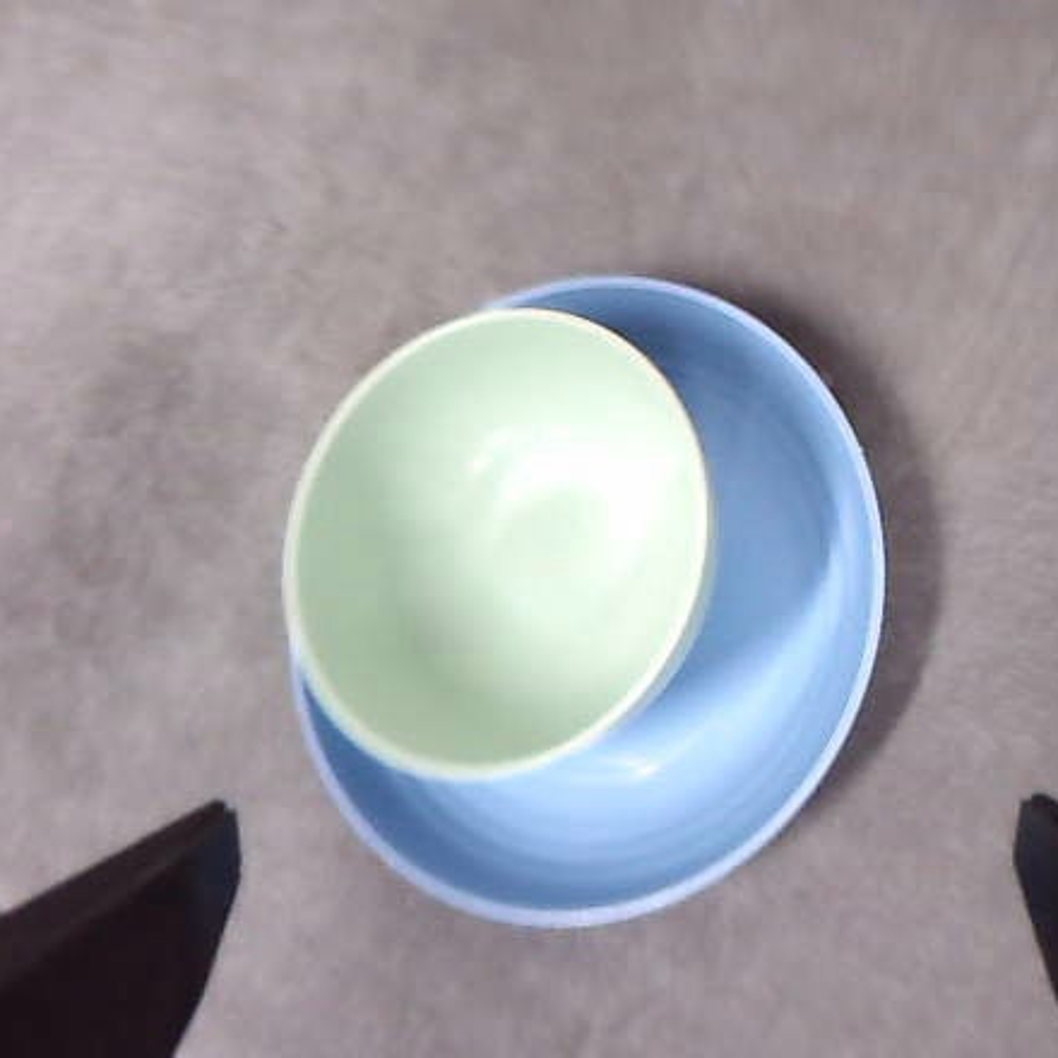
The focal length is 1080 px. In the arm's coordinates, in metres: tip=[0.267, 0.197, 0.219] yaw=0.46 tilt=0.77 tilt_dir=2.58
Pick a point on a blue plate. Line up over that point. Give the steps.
Blue plate: at (604, 835)
Going straight down, the gripper lands at: (957, 860)
Offset right in the picture: about -0.101 m
Offset up in the picture: about 0.006 m
Picture right, in the arm's axes = (cos(yaw), sin(yaw)) = (cos(0.46), sin(0.46)) = (0.896, 0.444)
Picture up, in the arm's axes = (-sin(yaw), cos(yaw)) = (-0.444, 0.896)
Move = offset right * picture right + offset up * picture up = -0.101 * (0.896, 0.444) + 0.006 * (-0.444, 0.896) = (-0.093, -0.039) m
Goal = tip + move = (0.267, 0.197) + (-0.093, -0.039) = (0.174, 0.158) m
Length of the move = sqrt((-0.093)^2 + (-0.039)^2) = 0.101 m
Lined up already (within 0.02 m)? 0.101 >= 0.02, so no
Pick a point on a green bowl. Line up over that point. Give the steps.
Green bowl: at (498, 551)
Going straight down, the gripper lands at: (957, 860)
Offset right in the picture: about -0.136 m
Offset up in the picture: about 0.097 m
Picture right, in the arm's axes = (cos(yaw), sin(yaw)) = (cos(0.46), sin(0.46)) = (0.896, 0.444)
Picture up, in the arm's axes = (-sin(yaw), cos(yaw)) = (-0.444, 0.896)
Move = offset right * picture right + offset up * picture up = -0.136 * (0.896, 0.444) + 0.097 * (-0.444, 0.896) = (-0.165, 0.027) m
Goal = tip + move = (0.267, 0.197) + (-0.165, 0.027) = (0.102, 0.224) m
Length of the move = sqrt((-0.165)^2 + 0.027^2) = 0.167 m
Lined up already (within 0.02 m)? 0.167 >= 0.02, so no
